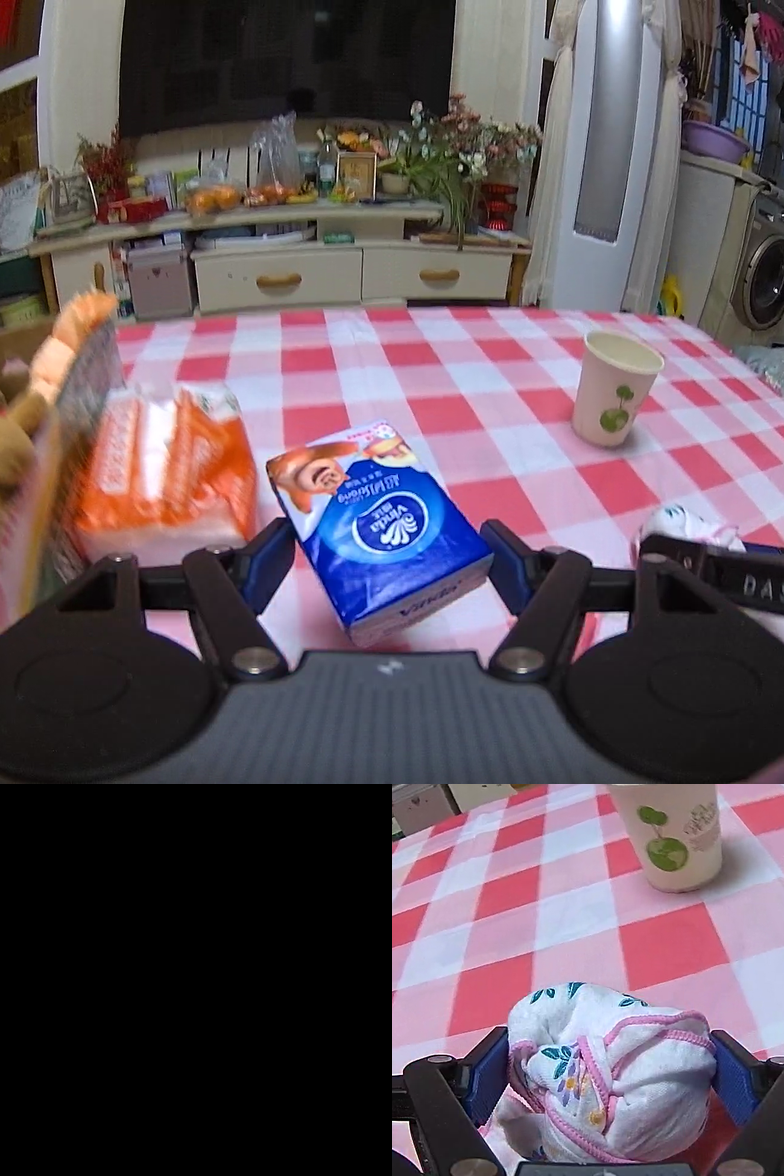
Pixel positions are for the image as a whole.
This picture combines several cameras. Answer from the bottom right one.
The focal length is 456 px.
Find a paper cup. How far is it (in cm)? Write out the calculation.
Pixel: (666, 813)
Endpoints: (620, 818), (719, 811)
Span in the image = √((719 - 620)² + (818 - 811)²) = 99 px
Actual span ≈ 5.4 cm
Depth = focal length · actual span / span in the image = 456 · 5.4 / 99 = 24.9 cm
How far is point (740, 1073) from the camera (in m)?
0.100
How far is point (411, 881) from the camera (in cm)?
39.6
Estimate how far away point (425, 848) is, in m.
0.454
